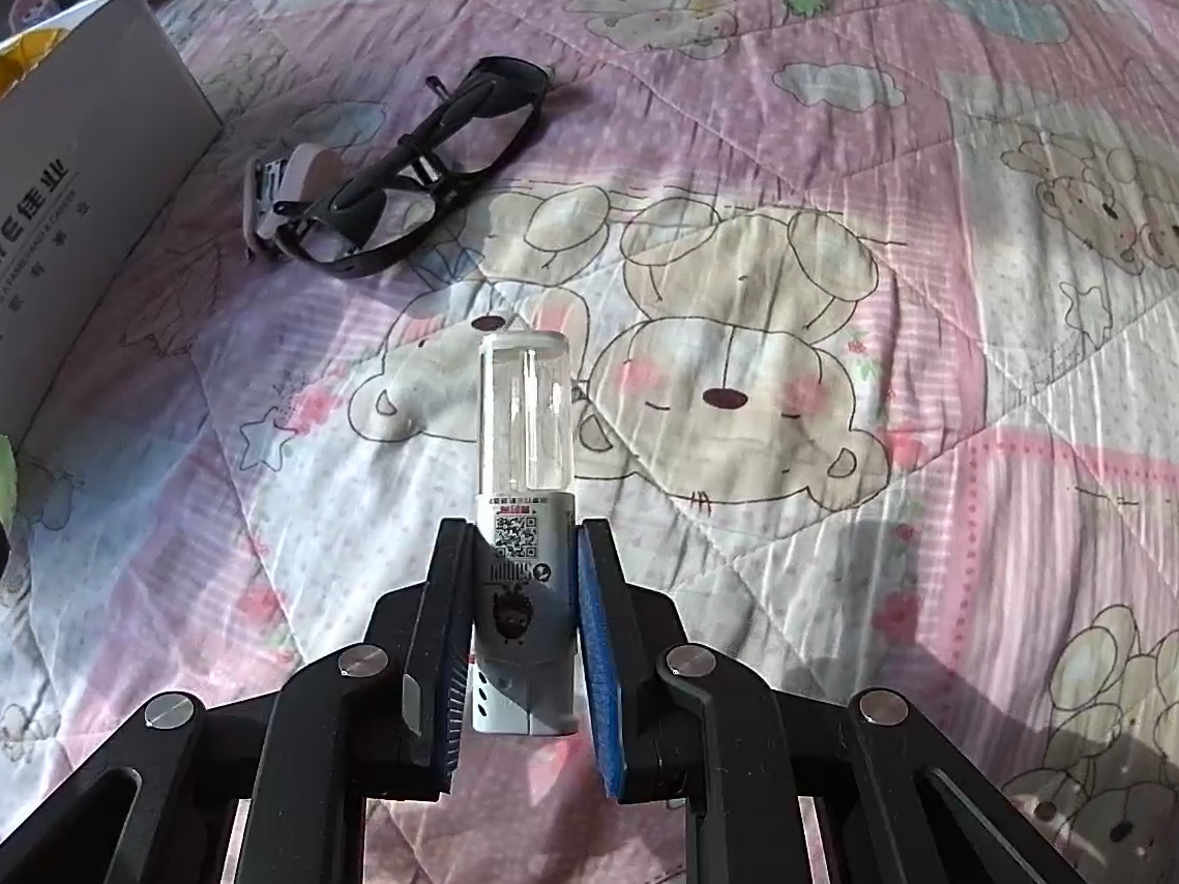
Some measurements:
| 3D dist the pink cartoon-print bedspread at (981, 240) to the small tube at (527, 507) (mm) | 221 |
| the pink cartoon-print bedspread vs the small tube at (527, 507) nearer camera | small tube |
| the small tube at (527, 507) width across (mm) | 17 |
